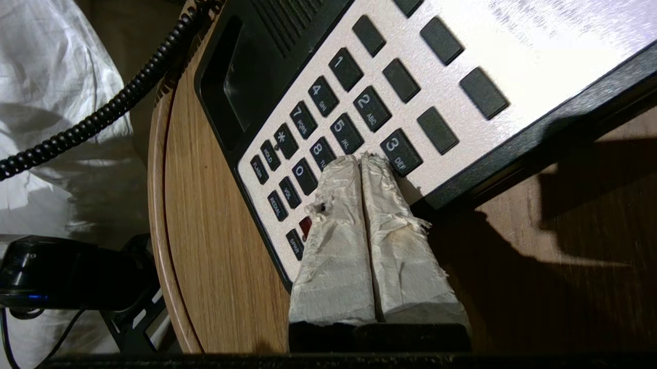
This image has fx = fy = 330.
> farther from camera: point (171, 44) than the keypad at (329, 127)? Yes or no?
yes
